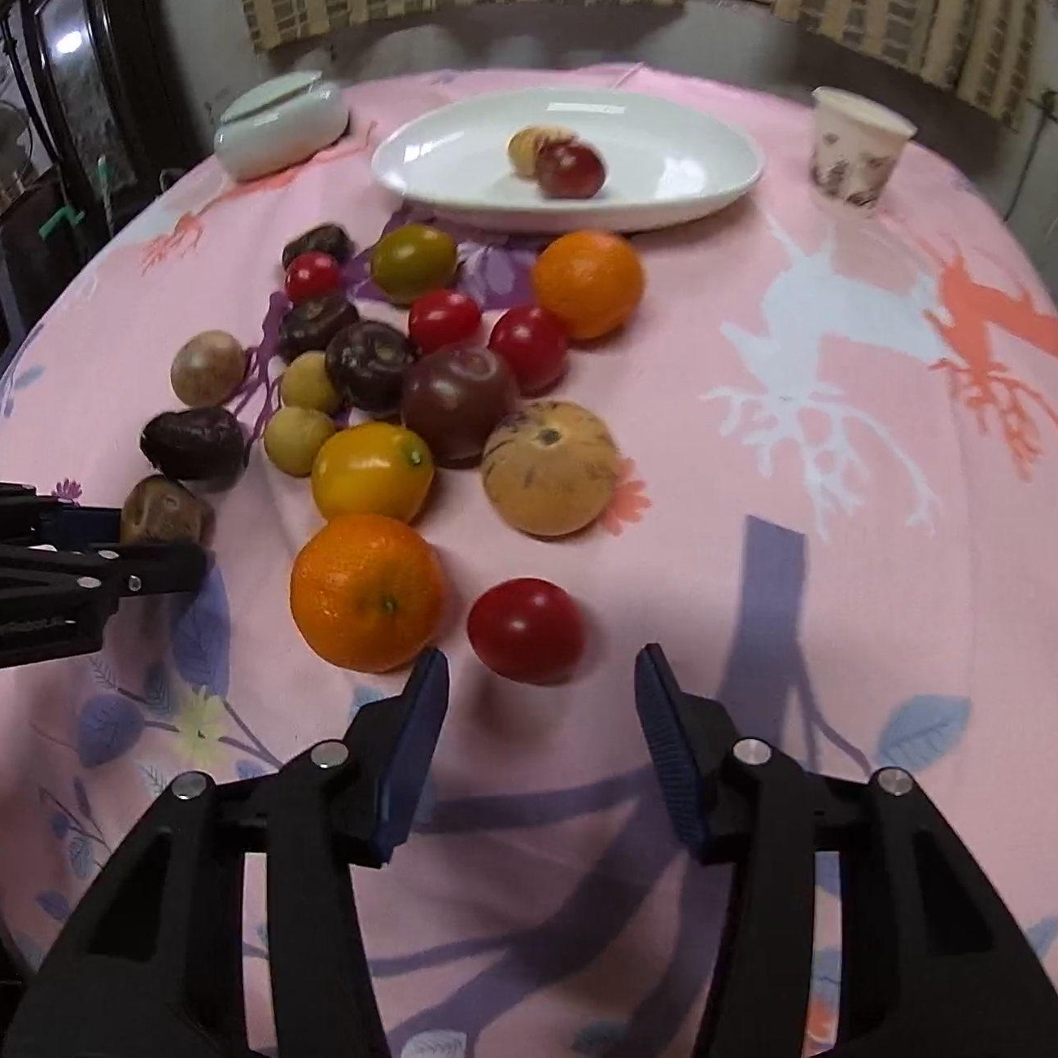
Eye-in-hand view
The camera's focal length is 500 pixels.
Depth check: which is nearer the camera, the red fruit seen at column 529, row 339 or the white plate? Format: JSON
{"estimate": "red fruit"}
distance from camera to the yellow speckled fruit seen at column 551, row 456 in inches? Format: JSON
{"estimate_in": 6}
